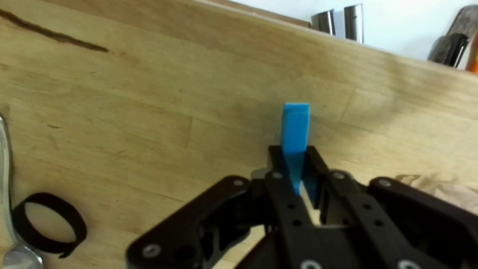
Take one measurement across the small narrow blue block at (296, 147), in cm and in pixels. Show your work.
True size ≈ 1.4 cm
Opposite edges: (280, 147), (306, 148)
Apparent size = √((306 - 280)² + (148 - 147)²) = 26 px
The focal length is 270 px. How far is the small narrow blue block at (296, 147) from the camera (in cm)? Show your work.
Distance from the camera = focal length × true size / apparent size = 270 × 1.4 / 26 = 14.5 cm
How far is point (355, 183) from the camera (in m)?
0.12
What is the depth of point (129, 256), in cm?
8.0
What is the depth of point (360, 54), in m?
0.15
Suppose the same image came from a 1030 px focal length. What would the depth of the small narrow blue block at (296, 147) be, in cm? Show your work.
Distance from the camera = focal length × true size / apparent size = 1030 × 1.4 / 26 = 55.5 cm
